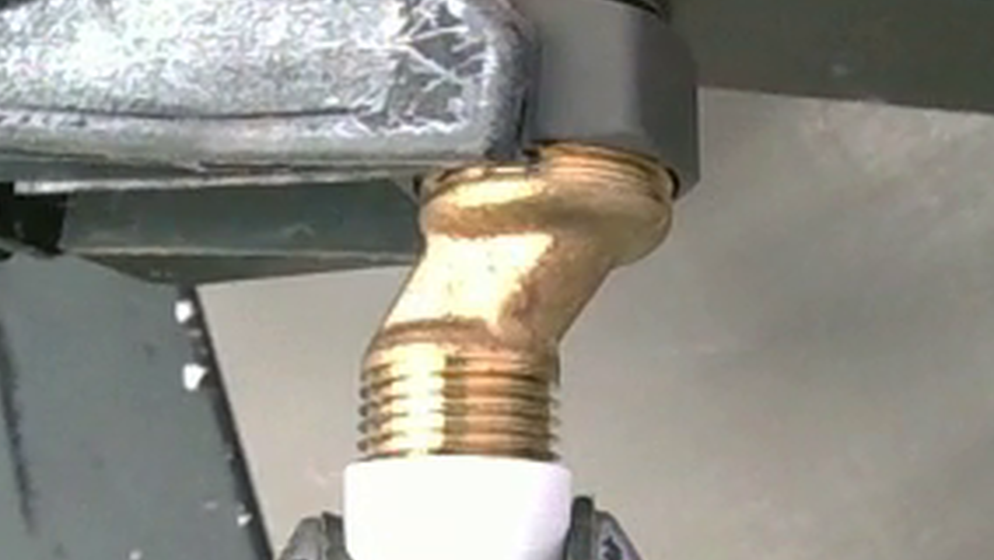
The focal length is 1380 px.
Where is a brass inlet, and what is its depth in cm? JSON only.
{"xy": [523, 236], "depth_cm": 12.7}
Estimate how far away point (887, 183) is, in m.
0.24
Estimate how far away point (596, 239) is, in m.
0.13
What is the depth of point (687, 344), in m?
0.26
